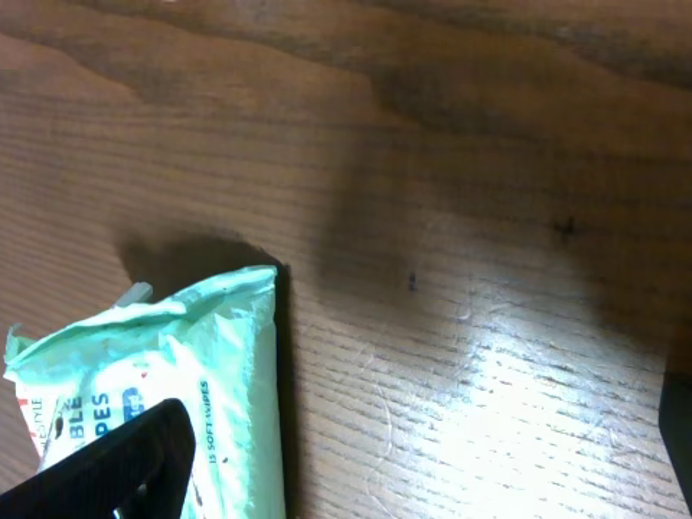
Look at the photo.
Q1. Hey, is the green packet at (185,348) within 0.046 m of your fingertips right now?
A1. Nope.

